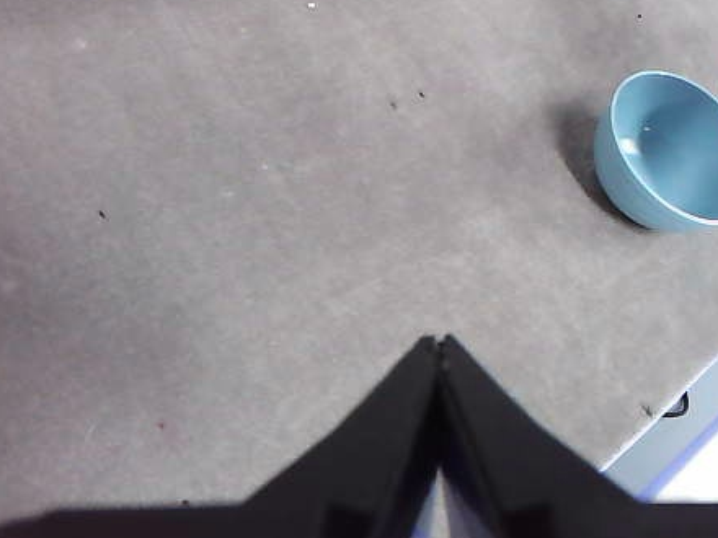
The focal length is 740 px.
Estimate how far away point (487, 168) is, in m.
0.488
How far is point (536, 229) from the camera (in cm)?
48.2
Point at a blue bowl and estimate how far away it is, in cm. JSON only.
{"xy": [673, 165], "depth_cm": 54.4}
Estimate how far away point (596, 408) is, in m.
0.439
